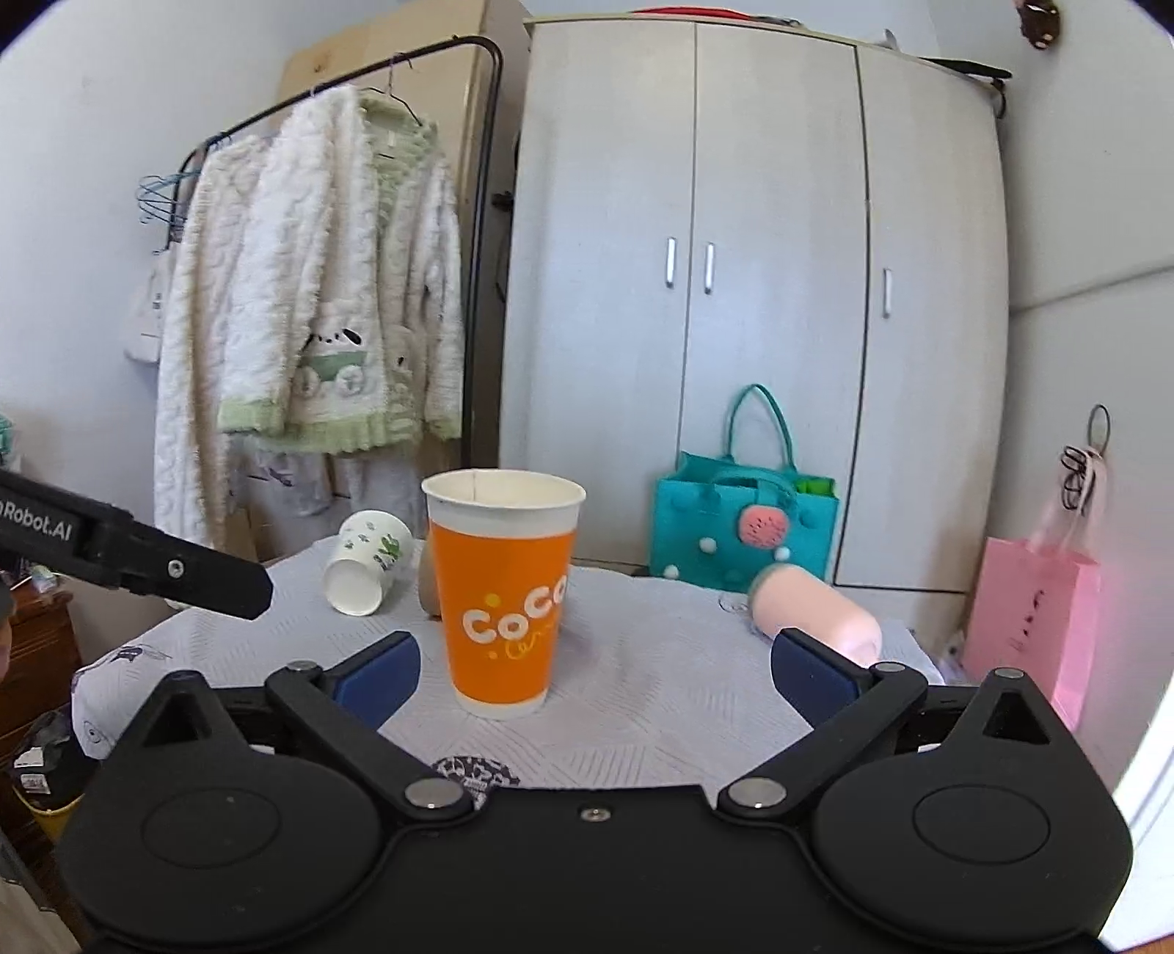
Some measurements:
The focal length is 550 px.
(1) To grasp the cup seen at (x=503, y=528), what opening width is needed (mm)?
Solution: roughly 70 millimetres
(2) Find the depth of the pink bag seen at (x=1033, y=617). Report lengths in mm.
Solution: Roughly 652 millimetres from the viewpoint.
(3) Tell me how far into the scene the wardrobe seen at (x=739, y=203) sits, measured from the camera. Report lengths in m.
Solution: 0.90 metres.
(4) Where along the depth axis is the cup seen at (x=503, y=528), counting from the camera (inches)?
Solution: 10 inches from the camera.
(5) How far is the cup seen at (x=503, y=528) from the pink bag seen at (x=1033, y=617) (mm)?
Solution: About 862 millimetres apart.
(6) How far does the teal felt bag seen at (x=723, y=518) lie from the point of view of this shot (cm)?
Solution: The depth is 84 centimetres.
